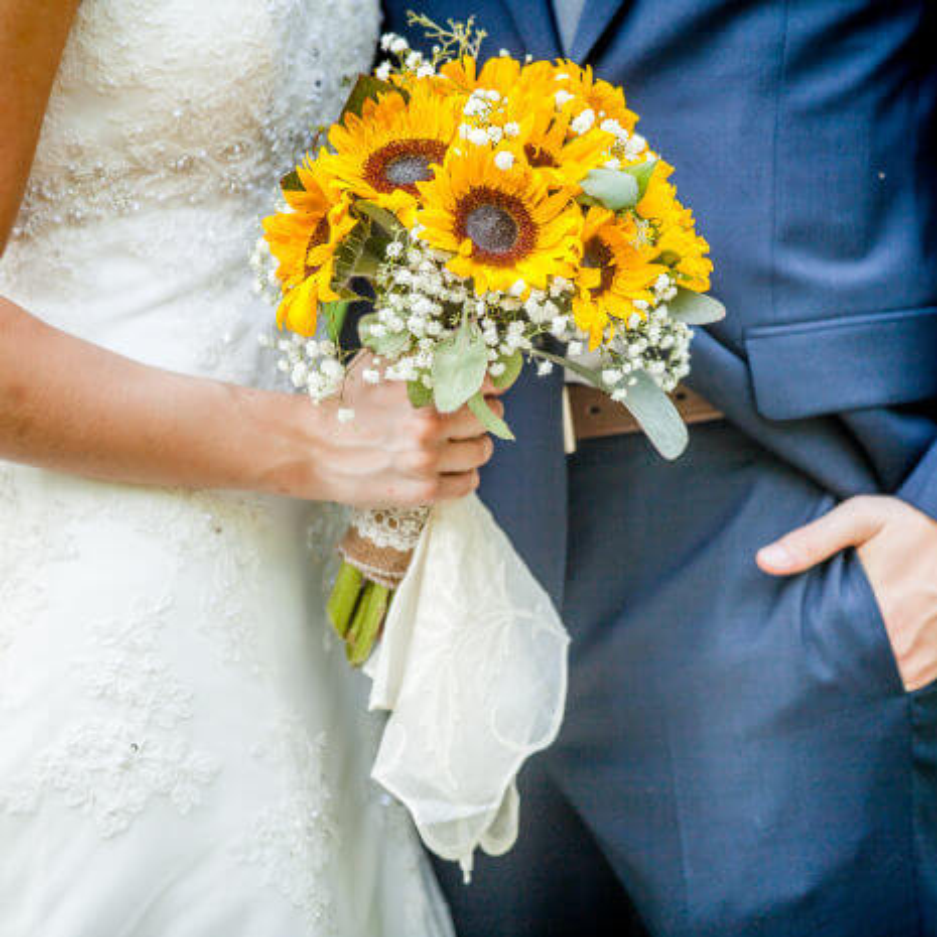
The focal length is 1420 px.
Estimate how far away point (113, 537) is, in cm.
87.3
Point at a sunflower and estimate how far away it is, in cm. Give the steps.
Pixel: (307, 246)
Edges: (297, 331), (319, 162)
Size in pixels = sqrt((319 - 297)**2 + (331 - 162)**2) = 170 px
Real size ~ 9.4 cm
Depth = focal length * real size / size in pixels = 1420 * 9.4 / 170 = 78.5 cm
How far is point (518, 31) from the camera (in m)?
0.965
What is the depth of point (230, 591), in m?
0.900
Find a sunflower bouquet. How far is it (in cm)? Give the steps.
Pixel: (482, 256)
Edges: (331, 613), (567, 63)
Size in pixels = sqrt((567 - 331)**2 + (613 - 63)**2) = 598 px
Real size ~ 32.7 cm
Depth = focal length * real size / size in pixels = 1420 * 32.7 / 598 = 77.6 cm
